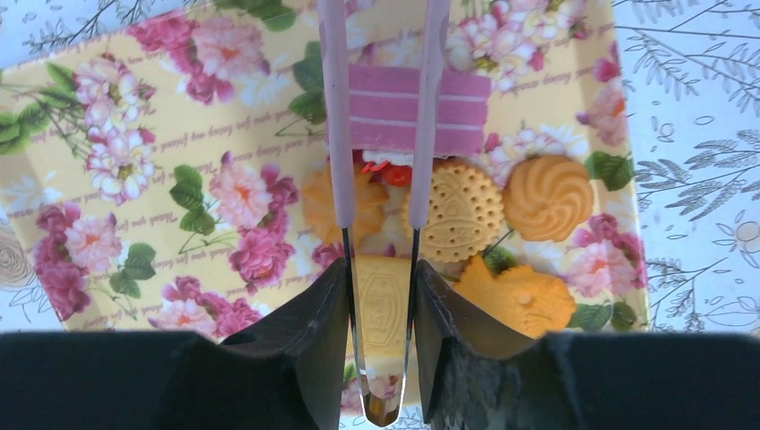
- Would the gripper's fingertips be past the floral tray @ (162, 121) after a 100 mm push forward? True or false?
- True.
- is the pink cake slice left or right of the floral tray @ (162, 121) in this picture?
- Right.
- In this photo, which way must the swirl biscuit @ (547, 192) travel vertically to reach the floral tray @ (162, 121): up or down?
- Up.
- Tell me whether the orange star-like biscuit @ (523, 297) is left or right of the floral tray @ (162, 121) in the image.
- Right.
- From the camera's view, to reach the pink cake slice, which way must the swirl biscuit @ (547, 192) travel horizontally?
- Left.
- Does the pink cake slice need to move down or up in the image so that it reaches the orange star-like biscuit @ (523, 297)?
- Down.
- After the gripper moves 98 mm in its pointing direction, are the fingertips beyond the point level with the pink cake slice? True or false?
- True.
